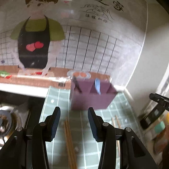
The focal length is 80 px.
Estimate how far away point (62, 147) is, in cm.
19.9
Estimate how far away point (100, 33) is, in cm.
26.2
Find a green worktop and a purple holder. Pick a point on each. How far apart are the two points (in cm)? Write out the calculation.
Green worktop: pixel (86, 142), depth ≈ 22.3 cm
Purple holder: pixel (93, 100), depth ≈ 29.0 cm
Difference in the image plane ≈ 14.4 cm
Depth difference = 29.0 − 22.3 = 6.7 cm
Distance = √(difference in the image plane² + depth difference²) = √(14.4² + 6.7²) = 15.9 cm
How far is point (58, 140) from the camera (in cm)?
21.6
